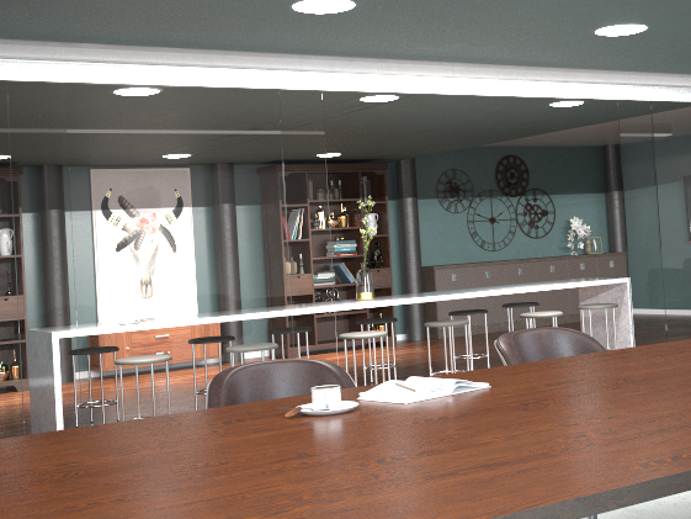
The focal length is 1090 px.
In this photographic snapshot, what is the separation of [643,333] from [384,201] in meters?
5.63

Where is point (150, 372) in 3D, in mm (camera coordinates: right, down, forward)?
(-870, 508, 5077)

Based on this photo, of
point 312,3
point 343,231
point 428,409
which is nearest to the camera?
point 428,409

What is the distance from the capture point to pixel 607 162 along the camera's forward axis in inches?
549

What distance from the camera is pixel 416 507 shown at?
1.54 meters

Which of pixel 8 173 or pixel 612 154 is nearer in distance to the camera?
pixel 8 173

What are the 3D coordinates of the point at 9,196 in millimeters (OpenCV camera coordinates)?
(-1417, -270, 4800)

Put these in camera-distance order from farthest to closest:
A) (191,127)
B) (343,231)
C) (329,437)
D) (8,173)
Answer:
1. (343,231)
2. (191,127)
3. (8,173)
4. (329,437)

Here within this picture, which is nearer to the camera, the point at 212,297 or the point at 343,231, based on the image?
the point at 212,297

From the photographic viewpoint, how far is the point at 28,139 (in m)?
4.84

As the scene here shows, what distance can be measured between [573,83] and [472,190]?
6771mm

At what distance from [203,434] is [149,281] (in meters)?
2.83

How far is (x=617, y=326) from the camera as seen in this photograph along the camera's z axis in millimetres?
8868

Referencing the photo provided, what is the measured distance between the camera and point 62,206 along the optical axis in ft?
16.1

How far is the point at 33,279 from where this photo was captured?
4.84 meters

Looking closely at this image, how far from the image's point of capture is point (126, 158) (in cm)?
504

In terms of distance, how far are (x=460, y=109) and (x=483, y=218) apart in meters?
5.44

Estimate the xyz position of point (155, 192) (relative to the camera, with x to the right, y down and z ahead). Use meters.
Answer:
(-0.86, -0.31, 5.10)

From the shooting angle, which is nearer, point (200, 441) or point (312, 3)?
point (200, 441)

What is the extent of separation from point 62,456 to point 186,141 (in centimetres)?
313

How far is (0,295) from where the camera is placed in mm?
4778

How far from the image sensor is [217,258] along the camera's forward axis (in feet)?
17.2

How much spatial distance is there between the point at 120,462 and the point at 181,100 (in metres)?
3.31
